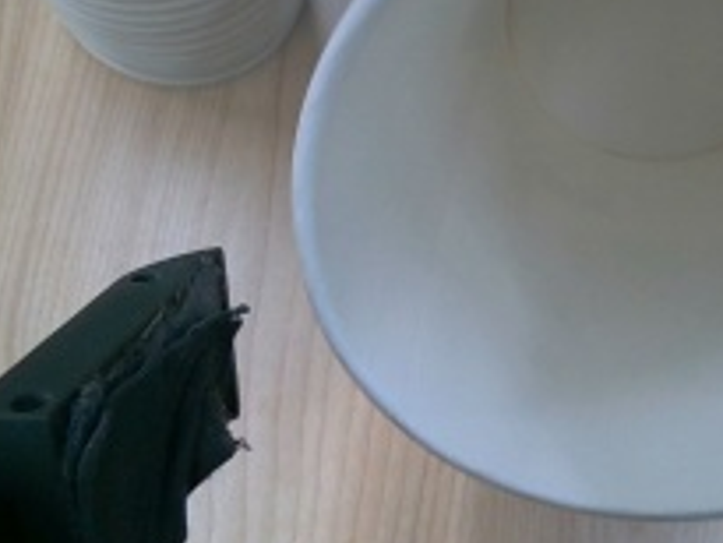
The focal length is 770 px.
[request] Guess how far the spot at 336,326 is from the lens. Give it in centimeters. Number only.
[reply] 8.8
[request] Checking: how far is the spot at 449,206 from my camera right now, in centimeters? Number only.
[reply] 11.0
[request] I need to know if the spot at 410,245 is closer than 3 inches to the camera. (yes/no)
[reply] No.
